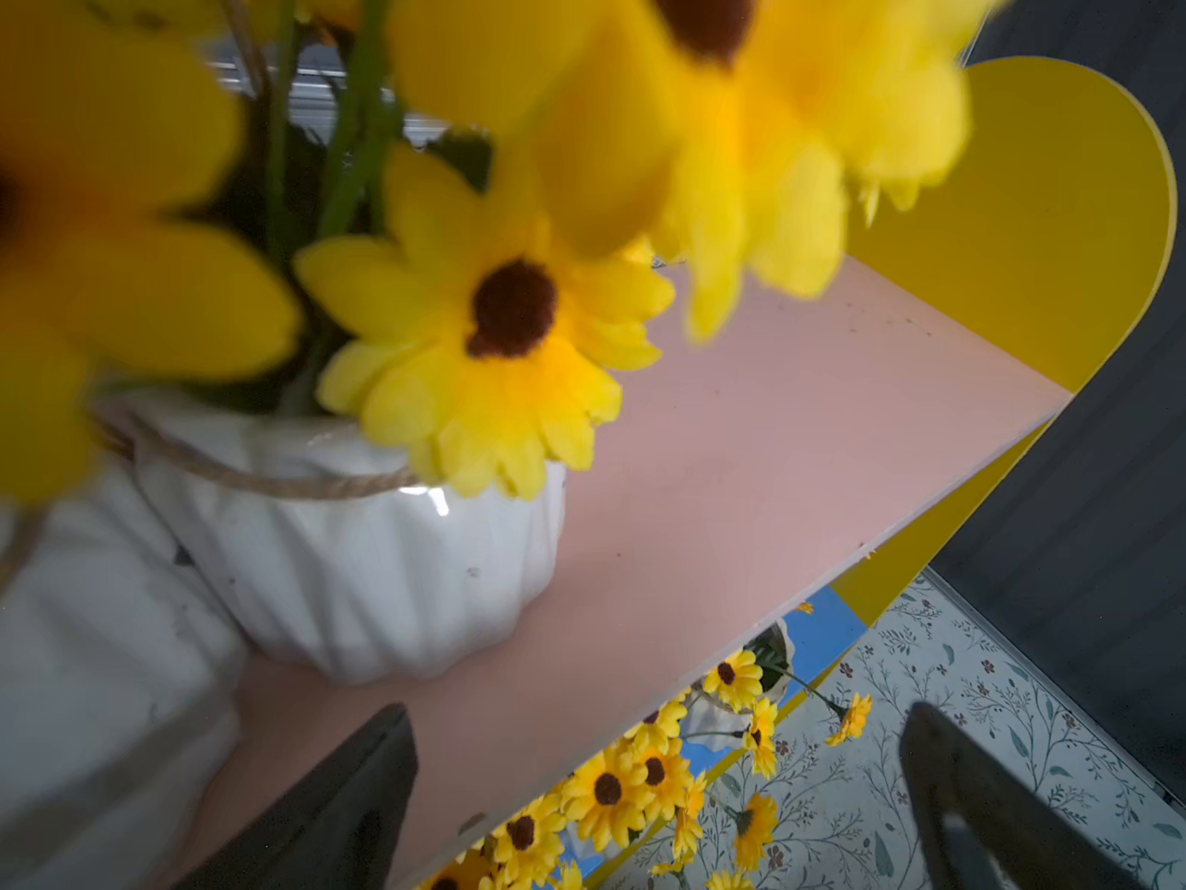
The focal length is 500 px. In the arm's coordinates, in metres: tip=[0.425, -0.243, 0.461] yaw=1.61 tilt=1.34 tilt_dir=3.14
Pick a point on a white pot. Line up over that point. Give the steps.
White pot: at (94, 672)
Spot straight below the gripper: (630, 791)
Gap right in the picture ≈ -0.097 m
Gap up in the picture ≈ 0.001 m
Picture right, in the arm's axes = (cos(yaw), sin(yaw)) = (cos(1.61), sin(1.61)) = (-0.039, 0.999)
Picture up, in the arm's axes = (-sin(yaw), cos(yaw)) = (-0.999, -0.039)
Move = gap right · picture right + gap up · picture up = -0.097 · (-0.039, 0.999) + 0.001 · (-0.999, -0.039) = (0.003, -0.097) m
Goal = tip + move = (0.425, -0.243) + (0.003, -0.097) = (0.428, -0.340) m
Distance to move = √(0.003² + (-0.097)²) = 0.097 m
Already lined up (within 0.02 m)? 0.097 ≥ 0.02, so no
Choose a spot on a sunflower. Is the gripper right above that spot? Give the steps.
Sunflower: at (445, 322)
Spot straight below the gripper: (630, 791)
Gap right in the picture ≈ -0.046 m
Gap up in the picture ≈ 0.039 m
Picture right, in the arm's axes = (cos(yaw), sin(yaw)) = (cos(1.61), sin(1.61)) = (-0.039, 0.999)
Picture up, in the arm's axes = (-sin(yaw), cos(yaw)) = (-0.999, -0.039)
Move = gap right · picture right + gap up · picture up = -0.046 · (-0.039, 0.999) + 0.039 · (-0.999, -0.039) = (-0.037, -0.047) m
Goal = tip + move = (0.425, -0.243) + (-0.037, -0.047) = (0.388, -0.290) m
Distance to move = √((-0.037)² + (-0.047)²) = 0.060 m
Lined up (within 0.02 m)? 0.060 ≥ 0.02, so no
